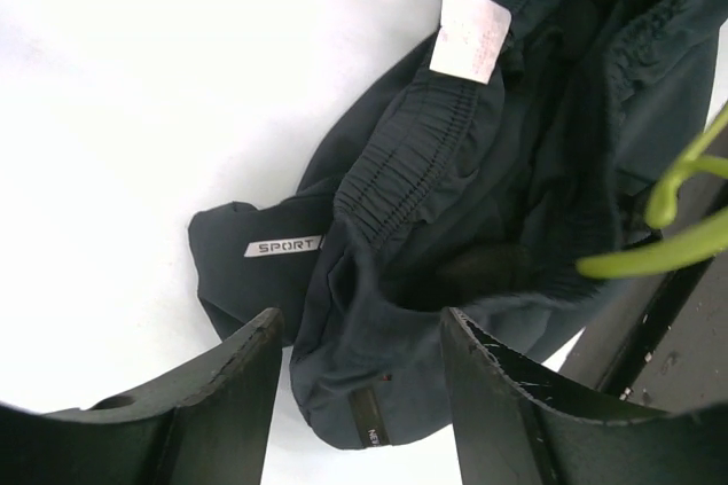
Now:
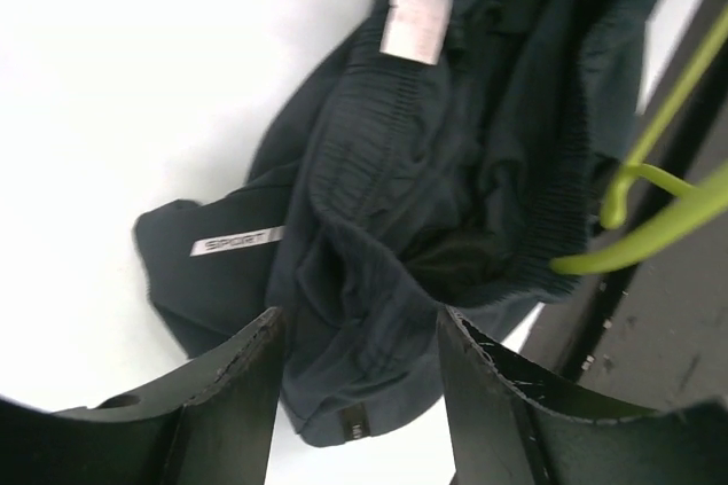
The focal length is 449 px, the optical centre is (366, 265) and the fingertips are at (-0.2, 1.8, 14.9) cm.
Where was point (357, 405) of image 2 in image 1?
[373, 410]
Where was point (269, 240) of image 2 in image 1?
[318, 247]
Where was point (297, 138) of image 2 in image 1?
[353, 148]
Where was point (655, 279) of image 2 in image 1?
[702, 315]
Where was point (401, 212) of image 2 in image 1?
[448, 224]
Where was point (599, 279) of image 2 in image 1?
[643, 310]
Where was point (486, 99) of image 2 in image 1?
[541, 122]
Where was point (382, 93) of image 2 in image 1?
[437, 110]
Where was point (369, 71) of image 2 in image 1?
[428, 89]
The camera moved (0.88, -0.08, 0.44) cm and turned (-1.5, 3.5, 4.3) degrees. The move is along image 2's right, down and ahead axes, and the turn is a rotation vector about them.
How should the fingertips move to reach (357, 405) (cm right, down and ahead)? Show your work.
In image 1: (373, 410)
Lens distortion: small
With the camera's turn undone = (373, 410) rotated by (1.5, -3.5, -4.3) degrees = (356, 397)
Parallax in y = 397 - 405 = -8 px, too small to triangulate
Depth by eye: about 23.0 cm
Right of the camera = (x - centre x) * depth / focal length = (357 - 366) * 23.0 / 449 = -0.5 cm
Down from the camera = (y - centre y) * depth / focal length = (405 - 265) * 23.0 / 449 = 7.2 cm
From the fingertips = (right, down, depth) - fingertips = (-0.5, 7.2, 23.0) - (-0.2, 1.8, 14.9) = (-0.3, 5.4, 8.1) cm
Is that point where the fingertips would close? no
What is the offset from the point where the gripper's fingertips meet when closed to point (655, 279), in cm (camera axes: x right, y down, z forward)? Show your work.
In image 1: (702, 315)
Lens distortion: small
With the camera's turn undone = (702, 315) rotated by (1.5, -3.5, -4.3) degrees = (663, 278)
Parallax in x = 663 - 655 = 8 px, too small to triangulate
Depth by eye: about 27.9 cm
Right of the camera: about 18.2 cm
Down from the camera: about 0.9 cm
From the fingertips = (right, down, depth) - fingertips = (18.2, 0.9, 27.9) - (-0.2, 1.8, 14.9) = (18.4, -0.9, 13.0) cm
Is that point where the fingertips would close? no
